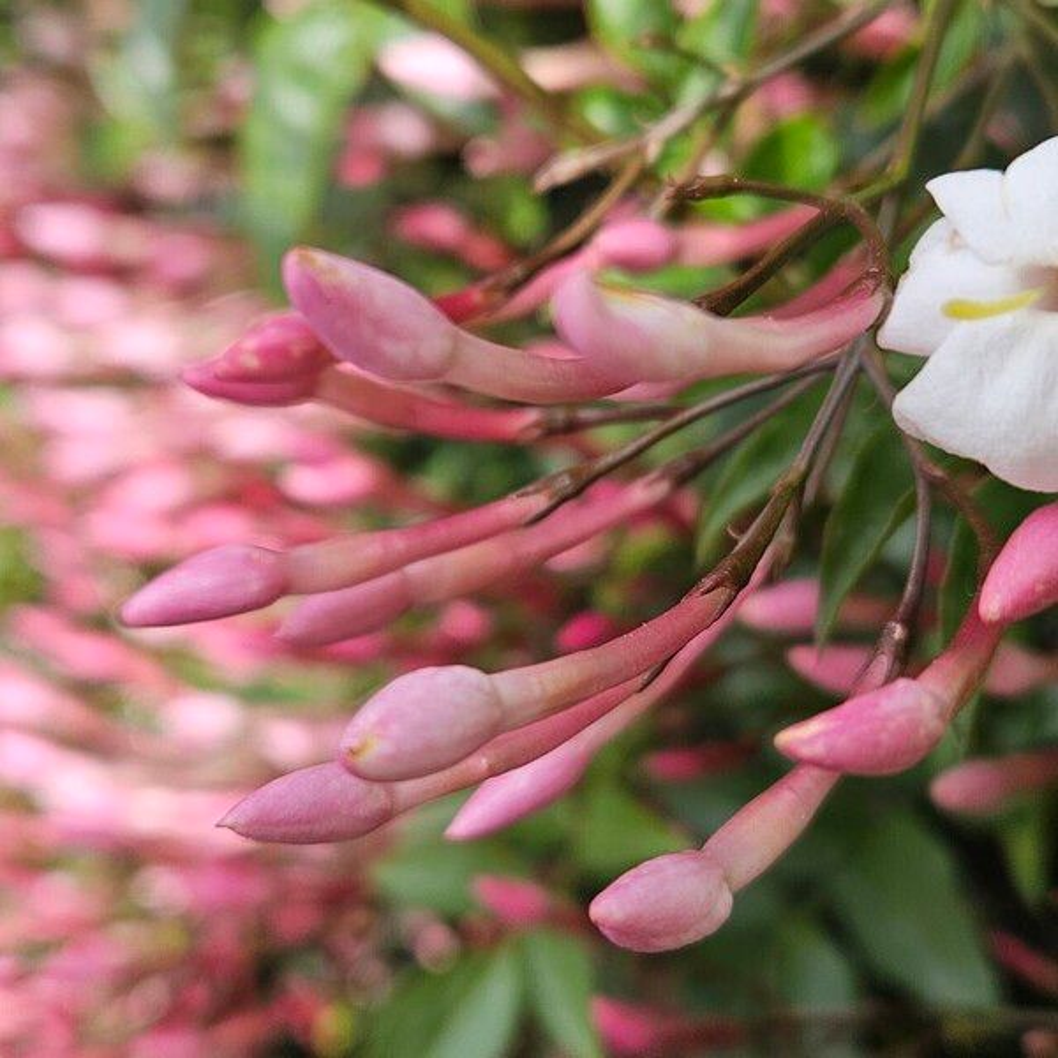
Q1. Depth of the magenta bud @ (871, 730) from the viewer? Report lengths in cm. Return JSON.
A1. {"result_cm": 10.2}

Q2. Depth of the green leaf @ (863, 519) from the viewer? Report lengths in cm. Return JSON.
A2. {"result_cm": 12.7}

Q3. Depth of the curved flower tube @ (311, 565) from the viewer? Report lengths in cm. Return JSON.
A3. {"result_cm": 11.9}

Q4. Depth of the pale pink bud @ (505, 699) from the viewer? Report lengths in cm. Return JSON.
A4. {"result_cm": 10.5}

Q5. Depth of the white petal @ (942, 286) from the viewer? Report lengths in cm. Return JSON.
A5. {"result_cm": 10.2}

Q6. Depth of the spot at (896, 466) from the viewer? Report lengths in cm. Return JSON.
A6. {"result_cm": 12.8}

